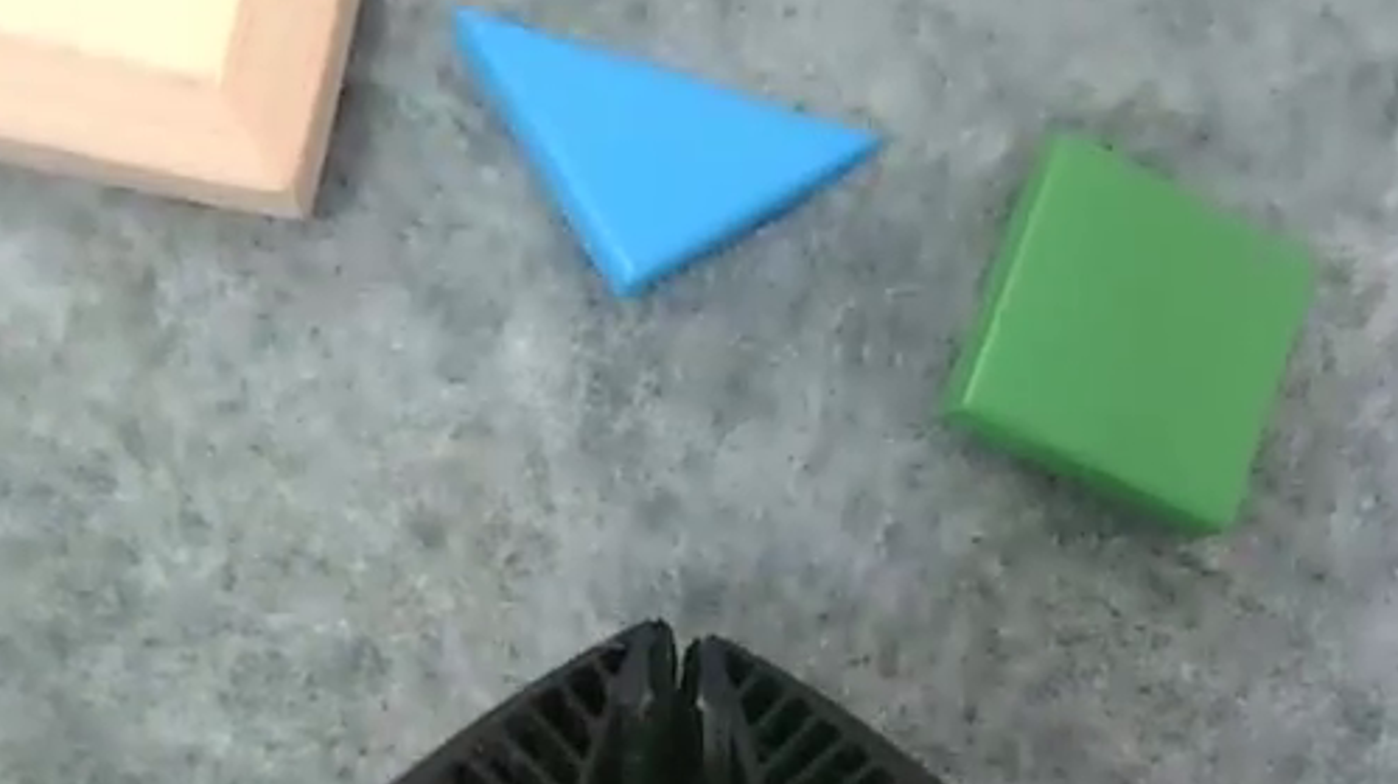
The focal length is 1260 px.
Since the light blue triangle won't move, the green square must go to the left in the image to meet it.
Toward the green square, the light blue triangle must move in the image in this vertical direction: down.
